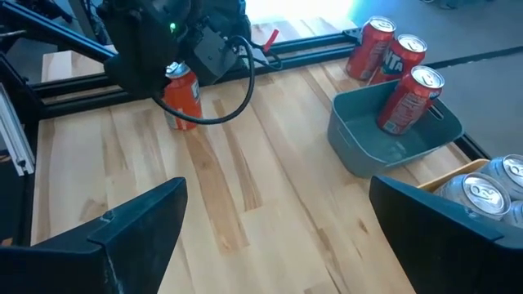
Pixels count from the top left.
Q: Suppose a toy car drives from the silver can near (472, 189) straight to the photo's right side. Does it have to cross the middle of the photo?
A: no
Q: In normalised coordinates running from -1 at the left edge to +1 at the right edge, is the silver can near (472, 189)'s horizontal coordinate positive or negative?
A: positive
